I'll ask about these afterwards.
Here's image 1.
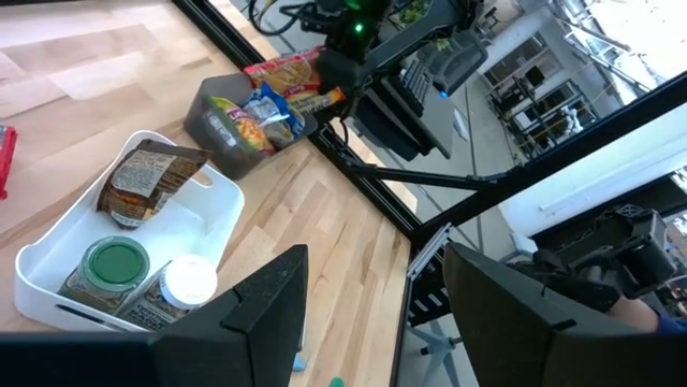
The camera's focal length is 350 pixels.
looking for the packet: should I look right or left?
Left
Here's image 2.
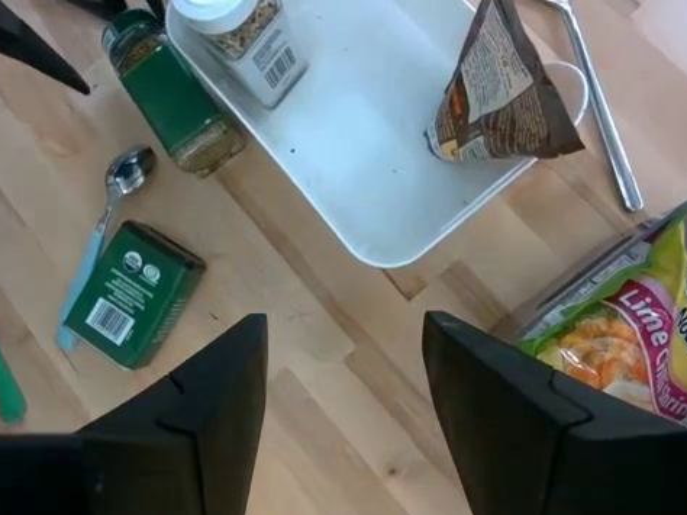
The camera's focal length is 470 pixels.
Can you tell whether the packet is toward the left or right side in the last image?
Right
